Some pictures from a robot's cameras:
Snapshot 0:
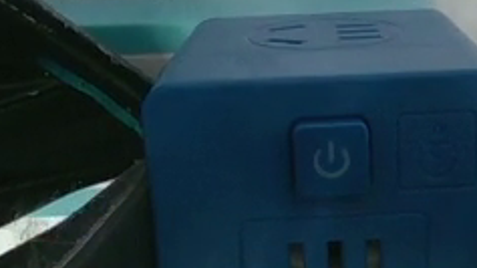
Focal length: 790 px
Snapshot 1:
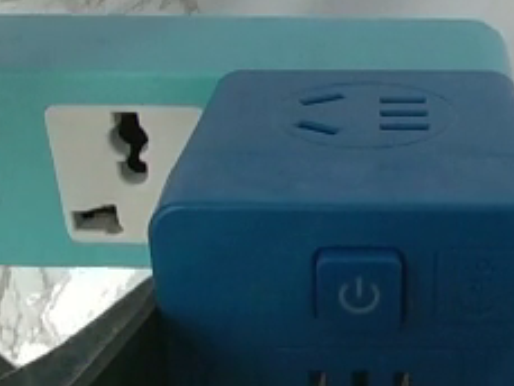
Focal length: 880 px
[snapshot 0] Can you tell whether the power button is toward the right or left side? Right.
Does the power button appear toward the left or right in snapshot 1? Right.
